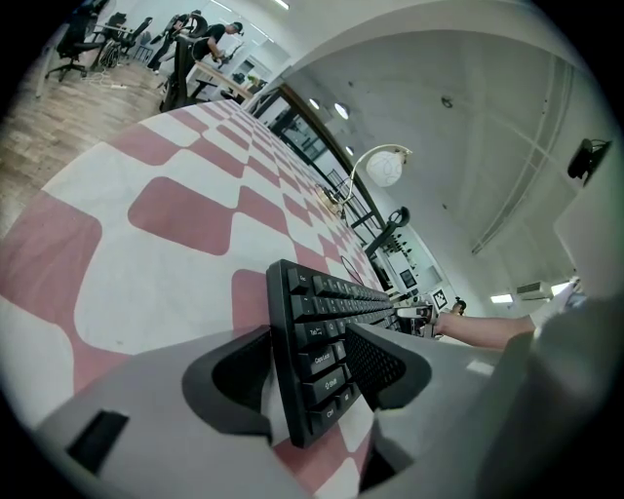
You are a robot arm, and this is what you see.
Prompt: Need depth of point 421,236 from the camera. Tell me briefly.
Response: I'd estimate 4.97 m.

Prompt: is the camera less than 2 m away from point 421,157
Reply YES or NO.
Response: NO

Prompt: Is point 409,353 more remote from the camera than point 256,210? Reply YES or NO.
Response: NO

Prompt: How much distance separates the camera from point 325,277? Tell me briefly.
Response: 0.14 m.

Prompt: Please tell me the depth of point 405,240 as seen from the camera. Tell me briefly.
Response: Maybe 5.82 m.

